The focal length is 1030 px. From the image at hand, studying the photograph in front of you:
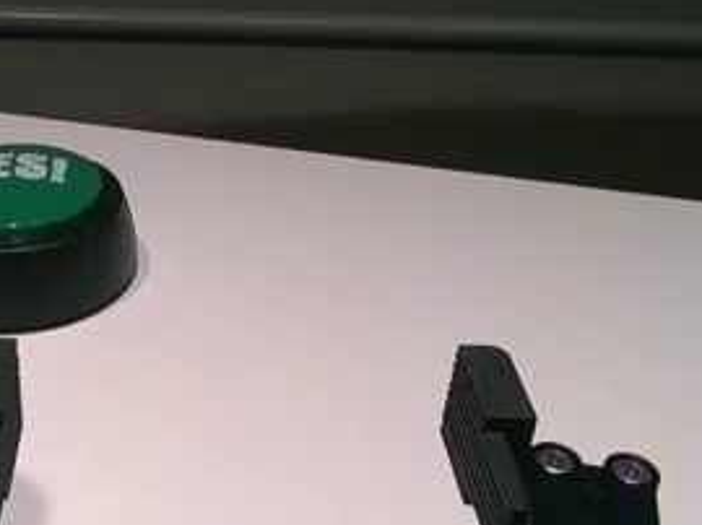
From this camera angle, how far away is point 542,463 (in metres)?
0.151

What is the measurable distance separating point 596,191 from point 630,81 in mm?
526

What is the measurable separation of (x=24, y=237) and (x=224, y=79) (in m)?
0.651

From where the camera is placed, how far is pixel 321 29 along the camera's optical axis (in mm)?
719

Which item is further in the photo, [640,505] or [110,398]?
[110,398]

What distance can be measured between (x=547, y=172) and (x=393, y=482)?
73.2 centimetres

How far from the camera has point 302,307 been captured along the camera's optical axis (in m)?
0.361

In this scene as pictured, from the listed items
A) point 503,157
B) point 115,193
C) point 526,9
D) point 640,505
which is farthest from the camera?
point 503,157

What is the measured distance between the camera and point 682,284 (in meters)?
0.394

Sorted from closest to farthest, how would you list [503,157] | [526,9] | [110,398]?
[110,398], [526,9], [503,157]

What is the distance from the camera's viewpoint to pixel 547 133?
3.189ft

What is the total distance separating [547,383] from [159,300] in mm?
131

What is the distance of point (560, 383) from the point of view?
338mm

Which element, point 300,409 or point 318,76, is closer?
point 300,409

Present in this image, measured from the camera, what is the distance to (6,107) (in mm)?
968

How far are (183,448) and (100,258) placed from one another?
0.268 ft

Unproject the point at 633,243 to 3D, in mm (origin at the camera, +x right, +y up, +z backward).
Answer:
(106, 8, -418)

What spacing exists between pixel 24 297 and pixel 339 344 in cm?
10.5

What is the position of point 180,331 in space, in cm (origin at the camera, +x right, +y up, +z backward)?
(-5.7, -2.3, -34.1)

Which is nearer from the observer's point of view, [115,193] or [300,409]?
[300,409]

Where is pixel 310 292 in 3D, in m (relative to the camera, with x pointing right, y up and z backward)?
(-0.015, -0.011, -0.369)

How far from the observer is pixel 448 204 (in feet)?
1.424

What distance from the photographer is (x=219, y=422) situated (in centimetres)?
30.4
